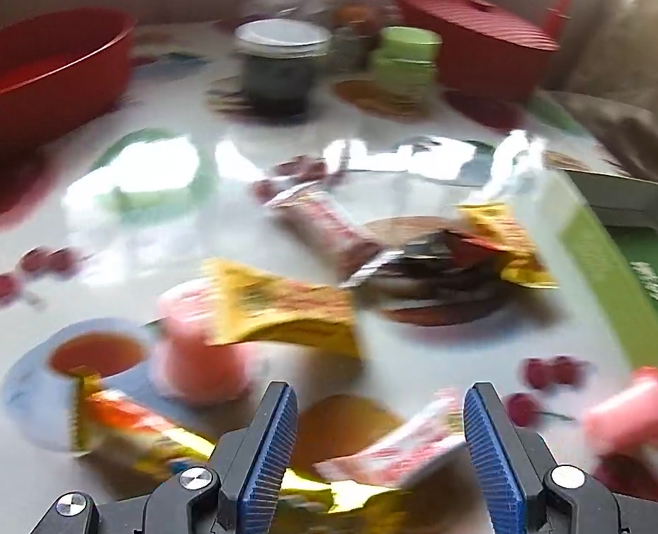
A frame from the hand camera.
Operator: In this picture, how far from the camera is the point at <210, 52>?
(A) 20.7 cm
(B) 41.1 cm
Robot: B
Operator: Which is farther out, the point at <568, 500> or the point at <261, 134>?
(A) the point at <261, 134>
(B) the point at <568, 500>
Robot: A
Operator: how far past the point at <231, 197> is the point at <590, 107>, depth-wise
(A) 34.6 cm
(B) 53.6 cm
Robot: A
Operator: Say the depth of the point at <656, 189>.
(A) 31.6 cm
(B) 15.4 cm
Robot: A
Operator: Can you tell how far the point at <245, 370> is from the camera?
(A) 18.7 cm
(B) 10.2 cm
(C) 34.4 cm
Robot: A
